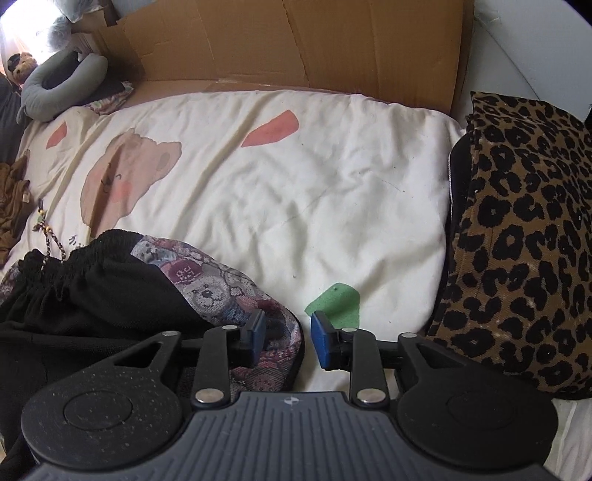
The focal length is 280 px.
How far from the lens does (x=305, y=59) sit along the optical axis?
0.35 meters

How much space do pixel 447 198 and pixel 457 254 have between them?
0.08 metres

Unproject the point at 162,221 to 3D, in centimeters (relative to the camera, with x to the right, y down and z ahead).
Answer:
(-14.9, -3.2, 28.6)

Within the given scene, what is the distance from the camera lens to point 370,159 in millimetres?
271

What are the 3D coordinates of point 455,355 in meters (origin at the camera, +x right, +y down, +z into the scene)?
(0.050, 0.033, 0.070)

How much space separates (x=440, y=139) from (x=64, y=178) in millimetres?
622

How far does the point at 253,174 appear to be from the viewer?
295 millimetres

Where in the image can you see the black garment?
(93, 296)

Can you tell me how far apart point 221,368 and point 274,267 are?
0.564 feet

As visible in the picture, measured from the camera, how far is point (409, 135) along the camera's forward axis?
0.28 metres

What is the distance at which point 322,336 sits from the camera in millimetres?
103

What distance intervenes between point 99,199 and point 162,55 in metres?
0.41

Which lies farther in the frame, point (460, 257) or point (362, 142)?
point (362, 142)

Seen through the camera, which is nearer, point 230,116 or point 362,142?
point 362,142

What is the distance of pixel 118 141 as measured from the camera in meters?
0.39

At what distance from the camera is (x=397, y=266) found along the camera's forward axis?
0.21 meters

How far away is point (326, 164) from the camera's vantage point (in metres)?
0.28
